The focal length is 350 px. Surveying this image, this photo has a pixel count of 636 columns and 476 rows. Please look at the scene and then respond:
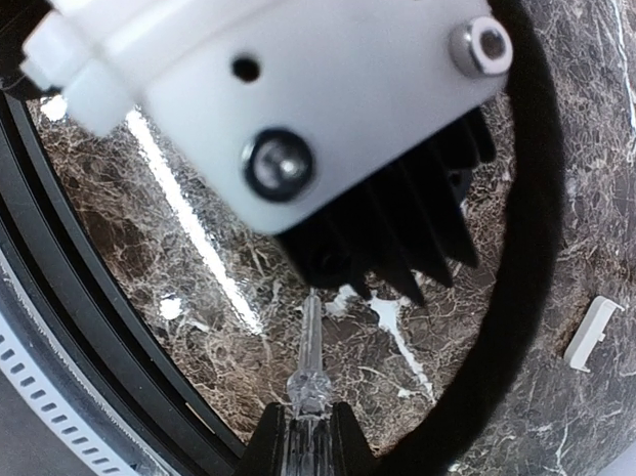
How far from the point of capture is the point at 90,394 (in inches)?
6.47

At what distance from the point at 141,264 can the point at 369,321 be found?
4.55 inches

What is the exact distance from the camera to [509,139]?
157 mm

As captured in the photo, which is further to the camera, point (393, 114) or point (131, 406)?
point (131, 406)

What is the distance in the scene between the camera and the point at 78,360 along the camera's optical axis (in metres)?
0.160

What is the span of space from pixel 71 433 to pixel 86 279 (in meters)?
0.123

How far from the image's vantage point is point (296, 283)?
0.536ft

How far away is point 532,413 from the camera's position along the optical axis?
21.6cm

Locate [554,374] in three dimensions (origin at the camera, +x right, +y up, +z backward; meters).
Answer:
(0.177, -0.101, -0.208)

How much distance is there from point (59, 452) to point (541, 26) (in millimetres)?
418

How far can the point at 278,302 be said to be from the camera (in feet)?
0.541

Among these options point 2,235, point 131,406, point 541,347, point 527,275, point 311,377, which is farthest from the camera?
point 541,347

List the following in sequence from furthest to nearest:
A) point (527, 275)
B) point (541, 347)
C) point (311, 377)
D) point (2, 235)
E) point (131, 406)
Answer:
point (541, 347) → point (131, 406) → point (2, 235) → point (311, 377) → point (527, 275)

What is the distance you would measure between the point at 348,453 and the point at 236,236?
0.362 ft

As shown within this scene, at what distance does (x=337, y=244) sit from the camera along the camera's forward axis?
0.040 m

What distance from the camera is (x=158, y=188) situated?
14.5cm

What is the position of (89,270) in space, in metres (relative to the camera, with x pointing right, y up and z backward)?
(-0.114, -0.016, -0.150)

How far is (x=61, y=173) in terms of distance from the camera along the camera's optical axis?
0.446ft

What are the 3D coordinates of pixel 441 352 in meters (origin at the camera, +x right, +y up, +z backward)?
(0.071, -0.065, -0.185)

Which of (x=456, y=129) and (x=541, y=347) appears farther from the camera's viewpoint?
(x=541, y=347)

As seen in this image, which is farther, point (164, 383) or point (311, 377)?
point (164, 383)

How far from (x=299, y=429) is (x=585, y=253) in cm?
21.0
